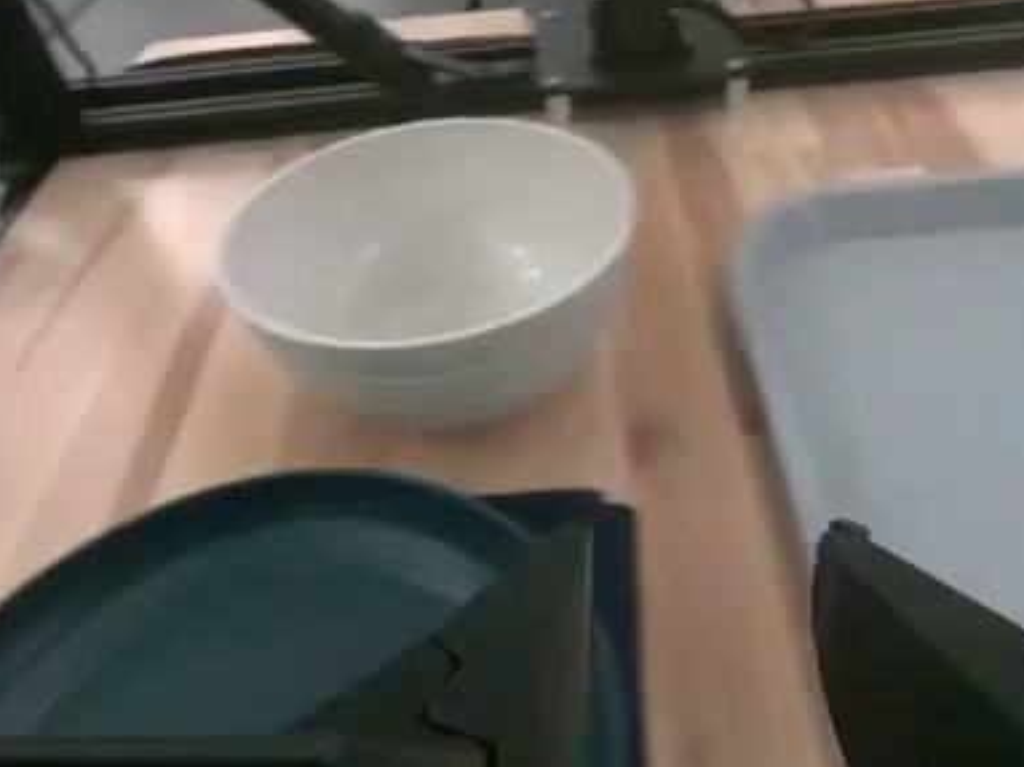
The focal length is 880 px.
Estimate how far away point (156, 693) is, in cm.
24.6
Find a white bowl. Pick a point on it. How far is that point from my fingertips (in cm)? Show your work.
Where the fingertips would meet: at (703, 558), depth ~ 10.9 cm
White bowl: at (421, 273), depth ~ 37.0 cm
Ahead = object depth - fingertip depth = 37.0 - 10.9 = 26.1 cm
Right of the fingertips ~ -9.4 cm
Down from the fingertips ~ -7.6 cm
Distance = sqrt(ahead**2 + right**2 + down**2) = sqrt(26.1**2 + (-9.4)**2 + (-7.6)**2) = 28.8 cm
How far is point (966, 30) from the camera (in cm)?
54.8
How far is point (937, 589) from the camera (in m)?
0.087
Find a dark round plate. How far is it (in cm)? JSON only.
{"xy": [207, 621], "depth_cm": 25.9}
